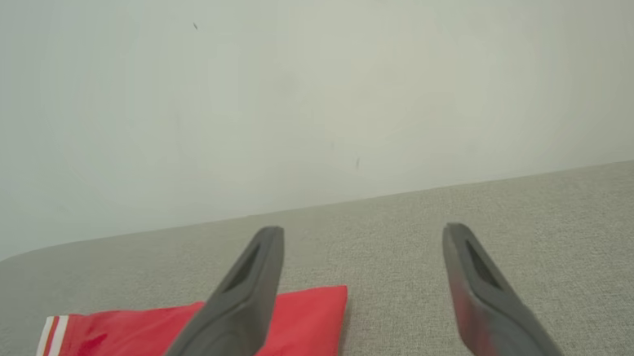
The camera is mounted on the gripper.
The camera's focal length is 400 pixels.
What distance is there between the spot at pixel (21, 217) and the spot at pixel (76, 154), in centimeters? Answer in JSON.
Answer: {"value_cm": 21.5}
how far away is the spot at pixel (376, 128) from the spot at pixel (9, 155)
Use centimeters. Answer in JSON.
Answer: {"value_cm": 67.9}
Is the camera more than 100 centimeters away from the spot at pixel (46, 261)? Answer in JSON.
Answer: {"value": false}
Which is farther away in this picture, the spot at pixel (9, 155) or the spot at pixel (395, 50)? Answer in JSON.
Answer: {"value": "spot at pixel (9, 155)"}
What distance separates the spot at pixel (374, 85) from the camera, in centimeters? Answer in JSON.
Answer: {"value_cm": 60.0}
